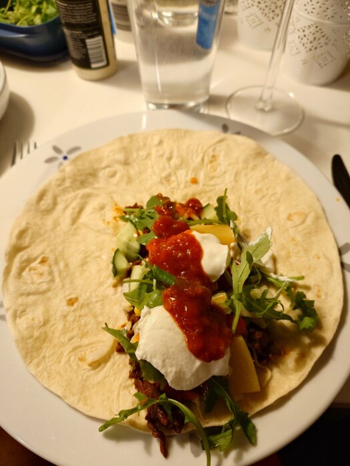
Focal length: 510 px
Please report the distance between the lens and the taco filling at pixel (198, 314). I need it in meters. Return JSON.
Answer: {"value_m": 0.304}
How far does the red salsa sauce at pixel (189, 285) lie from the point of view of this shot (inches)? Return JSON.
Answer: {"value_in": 12.4}
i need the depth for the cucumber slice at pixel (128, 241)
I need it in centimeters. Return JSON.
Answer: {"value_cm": 37.8}
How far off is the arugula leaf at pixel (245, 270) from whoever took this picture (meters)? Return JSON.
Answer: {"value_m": 0.329}
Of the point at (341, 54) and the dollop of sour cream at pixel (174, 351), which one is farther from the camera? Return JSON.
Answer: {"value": "point at (341, 54)"}
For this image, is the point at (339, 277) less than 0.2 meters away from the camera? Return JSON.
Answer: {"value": false}
